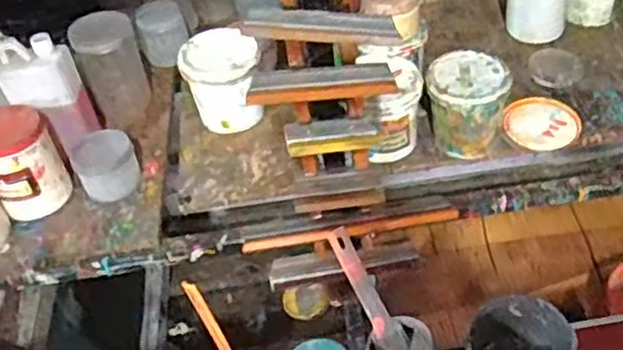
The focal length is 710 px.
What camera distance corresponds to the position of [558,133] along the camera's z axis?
1.12 meters

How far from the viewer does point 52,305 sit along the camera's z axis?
1.28 meters

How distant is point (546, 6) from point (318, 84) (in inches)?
26.39

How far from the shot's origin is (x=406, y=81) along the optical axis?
3.522 ft

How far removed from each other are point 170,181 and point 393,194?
3.343 feet

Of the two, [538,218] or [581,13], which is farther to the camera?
[538,218]

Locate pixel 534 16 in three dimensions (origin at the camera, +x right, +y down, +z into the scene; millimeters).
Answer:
(409, -292, 1265)

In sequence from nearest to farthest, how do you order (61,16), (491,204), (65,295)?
(491,204) < (65,295) < (61,16)

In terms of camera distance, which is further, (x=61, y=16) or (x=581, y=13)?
(x=61, y=16)

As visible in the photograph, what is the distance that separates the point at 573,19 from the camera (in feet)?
4.42

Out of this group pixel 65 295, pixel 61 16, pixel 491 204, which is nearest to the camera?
pixel 491 204

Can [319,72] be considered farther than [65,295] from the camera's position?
No

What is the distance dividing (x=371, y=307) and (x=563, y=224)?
1136 mm

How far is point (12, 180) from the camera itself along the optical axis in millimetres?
1078

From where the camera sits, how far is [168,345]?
1726mm

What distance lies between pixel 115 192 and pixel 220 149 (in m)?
0.17

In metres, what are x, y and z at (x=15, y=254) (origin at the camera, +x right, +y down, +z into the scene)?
(-0.415, 0.113, 1.085)

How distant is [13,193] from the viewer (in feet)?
3.57

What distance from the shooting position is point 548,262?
5.657 ft

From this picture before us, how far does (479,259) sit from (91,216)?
1.00 meters

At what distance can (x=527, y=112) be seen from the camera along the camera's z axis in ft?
3.81

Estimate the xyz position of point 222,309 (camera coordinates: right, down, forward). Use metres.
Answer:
(-0.210, 0.325, 1.788)

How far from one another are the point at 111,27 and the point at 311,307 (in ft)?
2.83
